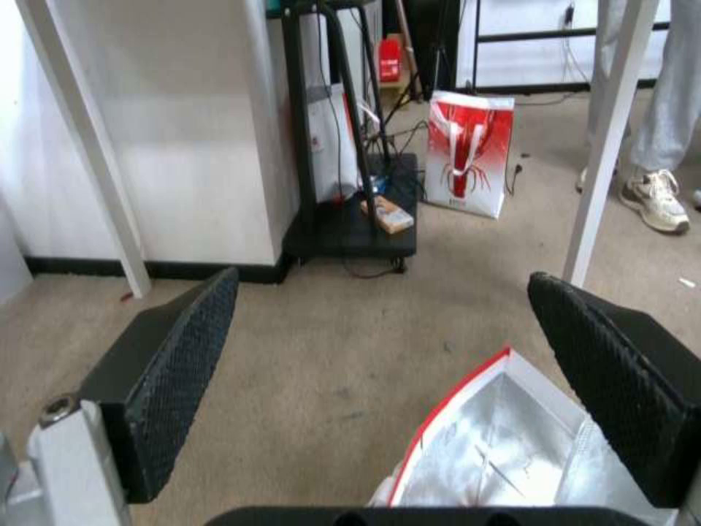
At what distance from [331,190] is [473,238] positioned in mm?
493

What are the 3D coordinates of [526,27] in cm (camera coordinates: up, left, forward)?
(126.4, -124.4, 245.3)

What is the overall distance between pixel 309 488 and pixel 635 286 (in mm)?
946

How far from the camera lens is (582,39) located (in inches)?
94.31

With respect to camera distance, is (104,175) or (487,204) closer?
(104,175)

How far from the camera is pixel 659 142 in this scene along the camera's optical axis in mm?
1152

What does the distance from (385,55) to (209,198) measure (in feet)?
5.519

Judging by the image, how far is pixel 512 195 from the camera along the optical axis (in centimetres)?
140.8

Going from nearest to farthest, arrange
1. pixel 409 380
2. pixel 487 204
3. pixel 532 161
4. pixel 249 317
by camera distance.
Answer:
pixel 409 380
pixel 249 317
pixel 487 204
pixel 532 161

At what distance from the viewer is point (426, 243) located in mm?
1191

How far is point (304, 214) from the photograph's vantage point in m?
1.106

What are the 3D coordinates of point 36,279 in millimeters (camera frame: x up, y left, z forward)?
(-30, 1057, 1190)

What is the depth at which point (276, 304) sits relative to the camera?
1.011 meters

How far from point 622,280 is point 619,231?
25.3cm

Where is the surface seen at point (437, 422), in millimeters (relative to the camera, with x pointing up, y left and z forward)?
(-118, -90, 358)

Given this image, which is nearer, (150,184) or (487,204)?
(150,184)

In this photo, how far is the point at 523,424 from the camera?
415 mm

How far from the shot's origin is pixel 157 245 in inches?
43.34

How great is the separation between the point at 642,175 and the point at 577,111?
1.176 m

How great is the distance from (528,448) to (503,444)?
0.035m

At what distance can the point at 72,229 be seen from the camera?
3.702ft

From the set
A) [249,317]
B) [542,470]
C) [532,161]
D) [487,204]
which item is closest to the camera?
[542,470]

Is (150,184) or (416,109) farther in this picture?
(416,109)
